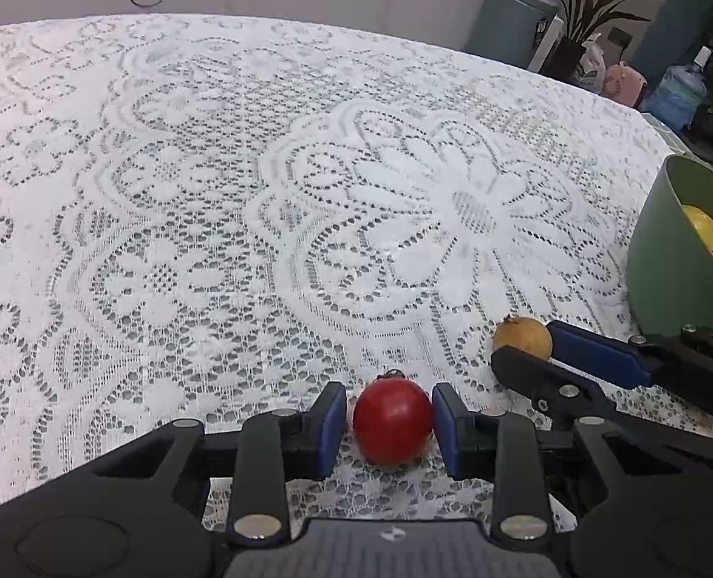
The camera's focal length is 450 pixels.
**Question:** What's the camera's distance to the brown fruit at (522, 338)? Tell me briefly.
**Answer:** 18.5 cm or so.

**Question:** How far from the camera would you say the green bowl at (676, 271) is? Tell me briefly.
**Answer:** The camera is 19.3 cm from the green bowl at (676, 271).

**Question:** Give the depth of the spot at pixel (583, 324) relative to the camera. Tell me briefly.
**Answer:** Somewhere near 23.4 cm.

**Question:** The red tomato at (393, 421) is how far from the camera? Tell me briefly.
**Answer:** I'd estimate 13.9 cm.

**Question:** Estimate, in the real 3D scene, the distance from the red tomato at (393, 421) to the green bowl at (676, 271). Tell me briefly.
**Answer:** I'd say 17.0 cm.

